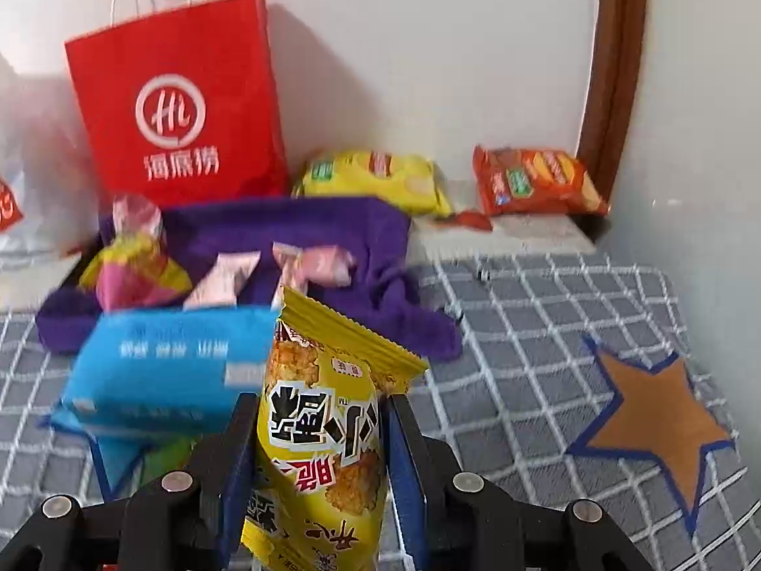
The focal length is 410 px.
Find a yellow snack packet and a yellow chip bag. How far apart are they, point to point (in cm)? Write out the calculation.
Yellow snack packet: at (400, 179), depth ≈ 47.1 cm
Yellow chip bag: at (316, 503), depth ≈ 9.1 cm
Offset across the image ≈ 22.0 cm
Depth offset = 47.1 − 9.1 = 38.0 cm
Total distance = √(offset across the image² + depth offset²) = √(22.0² + 38.0²) = 43.9 cm
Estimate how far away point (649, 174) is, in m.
0.40
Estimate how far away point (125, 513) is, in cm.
6.5
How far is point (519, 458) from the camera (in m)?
0.23
